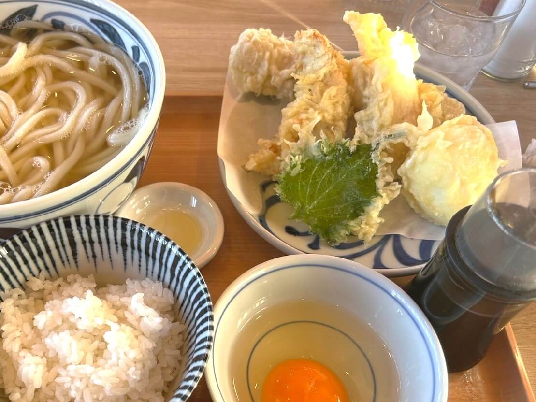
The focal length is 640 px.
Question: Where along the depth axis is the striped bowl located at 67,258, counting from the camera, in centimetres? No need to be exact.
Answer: 32 centimetres

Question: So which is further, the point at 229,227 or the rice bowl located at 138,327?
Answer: the point at 229,227

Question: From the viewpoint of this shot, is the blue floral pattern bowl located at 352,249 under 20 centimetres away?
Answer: nope

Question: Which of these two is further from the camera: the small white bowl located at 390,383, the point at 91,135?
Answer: the point at 91,135

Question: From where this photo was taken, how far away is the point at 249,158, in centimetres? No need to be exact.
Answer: 39 centimetres

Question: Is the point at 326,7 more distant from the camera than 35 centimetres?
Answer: yep

